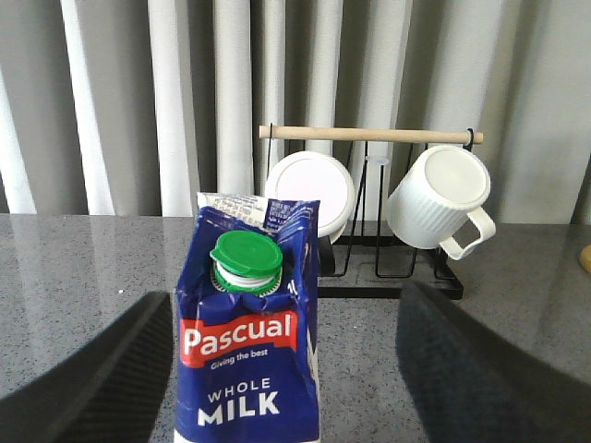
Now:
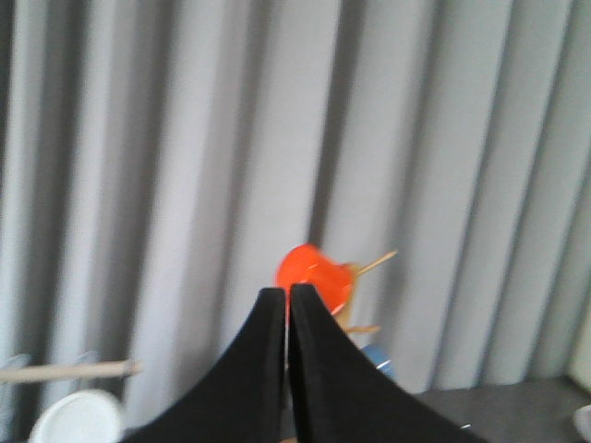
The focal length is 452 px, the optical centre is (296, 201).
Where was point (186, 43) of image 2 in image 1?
out of view
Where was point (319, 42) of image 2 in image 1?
out of view
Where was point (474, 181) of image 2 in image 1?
out of view
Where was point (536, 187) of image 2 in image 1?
out of view
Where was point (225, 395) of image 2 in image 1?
on the gripper
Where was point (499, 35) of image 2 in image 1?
out of view
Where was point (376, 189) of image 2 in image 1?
out of view
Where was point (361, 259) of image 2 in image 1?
out of view
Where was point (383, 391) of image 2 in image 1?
on the gripper
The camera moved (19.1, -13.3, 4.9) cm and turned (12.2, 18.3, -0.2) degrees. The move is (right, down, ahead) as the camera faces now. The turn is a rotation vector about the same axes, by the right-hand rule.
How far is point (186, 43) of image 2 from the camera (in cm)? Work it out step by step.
In image 1: out of view, so can't triangulate
Depth ≈ 58.6 cm
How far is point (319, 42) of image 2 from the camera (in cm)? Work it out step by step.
In image 1: out of view, so can't triangulate
Depth ≈ 62.8 cm
